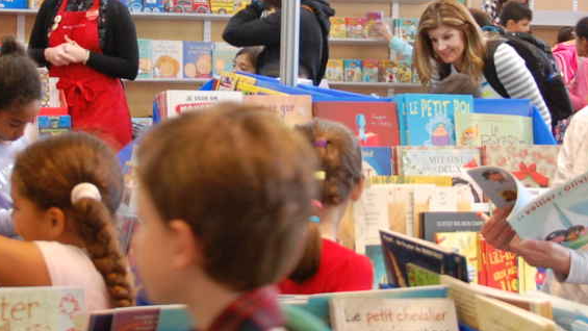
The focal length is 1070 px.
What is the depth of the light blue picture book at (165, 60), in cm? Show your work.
Endpoints: (166, 40), (166, 79)
Real span ≈ 30.7 cm
Span in pixels = 79 − 40 = 39 px
Distance = focal length × real span ÷ span in pixels = 1070 × 30.7 ÷ 39 = 842.3 cm
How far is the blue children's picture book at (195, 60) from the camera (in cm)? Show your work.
Endpoints: (197, 41), (197, 79)
Real span ≈ 29.7 cm
Span in pixels = 79 − 41 = 38 px
Distance = focal length × real span ÷ span in pixels = 1070 × 29.7 ÷ 38 = 836.3 cm
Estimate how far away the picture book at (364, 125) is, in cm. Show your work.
Endpoints: (313, 115), (397, 115)
Real span ≈ 28.4 cm
Span in pixels = 397 − 313 = 84 px
Distance = focal length × real span ÷ span in pixels = 1070 × 28.4 ÷ 84 = 361.8 cm
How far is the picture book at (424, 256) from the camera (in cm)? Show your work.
Endpoints: (383, 258), (465, 258)
Real span ≈ 15.6 cm
Span in pixels = 465 − 383 = 82 px
Distance = focal length × real span ÷ span in pixels = 1070 × 15.6 ÷ 82 = 203.6 cm
